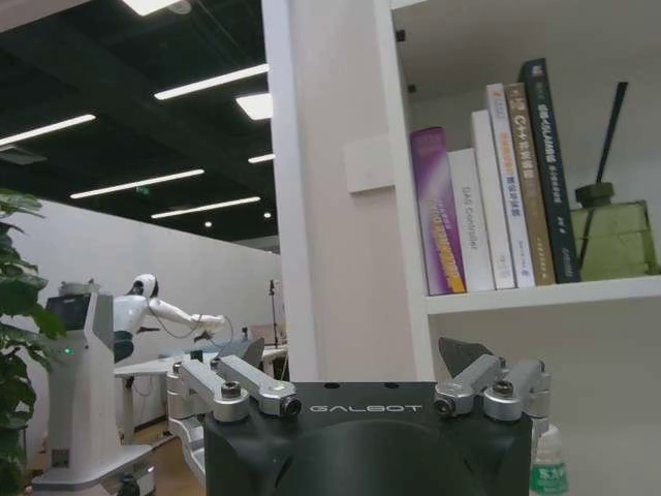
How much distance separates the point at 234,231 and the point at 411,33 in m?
6.873

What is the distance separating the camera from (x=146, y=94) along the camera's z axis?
472.0 centimetres

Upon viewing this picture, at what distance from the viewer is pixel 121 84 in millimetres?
4353

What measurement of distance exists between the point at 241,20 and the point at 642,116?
4.322m

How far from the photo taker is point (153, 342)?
4.229 metres

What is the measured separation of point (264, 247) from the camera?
6.831 m

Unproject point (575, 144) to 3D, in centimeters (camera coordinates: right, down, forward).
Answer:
(37.0, -16.5, 61.2)

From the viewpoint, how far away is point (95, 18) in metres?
3.813

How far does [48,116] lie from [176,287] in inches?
103.59

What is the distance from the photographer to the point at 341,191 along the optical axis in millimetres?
728

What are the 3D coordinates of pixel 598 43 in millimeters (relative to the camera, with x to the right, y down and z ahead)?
(368, -289, 557)

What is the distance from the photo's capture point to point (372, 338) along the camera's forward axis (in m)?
0.690

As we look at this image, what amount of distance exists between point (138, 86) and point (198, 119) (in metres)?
1.101

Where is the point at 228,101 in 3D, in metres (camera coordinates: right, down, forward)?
(-1.379, -2.018, 5.404)

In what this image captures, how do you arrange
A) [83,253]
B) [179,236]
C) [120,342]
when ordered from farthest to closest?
[179,236] > [83,253] > [120,342]

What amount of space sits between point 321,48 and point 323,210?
0.312 meters

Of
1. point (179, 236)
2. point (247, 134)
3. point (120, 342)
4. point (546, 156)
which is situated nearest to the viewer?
point (546, 156)

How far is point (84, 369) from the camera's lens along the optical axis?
2.224m

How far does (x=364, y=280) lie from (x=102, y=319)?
7.200ft

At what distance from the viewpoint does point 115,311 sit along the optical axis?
2.667 m

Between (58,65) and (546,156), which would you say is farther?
(58,65)

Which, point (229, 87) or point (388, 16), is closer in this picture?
point (388, 16)

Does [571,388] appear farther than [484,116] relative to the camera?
Yes
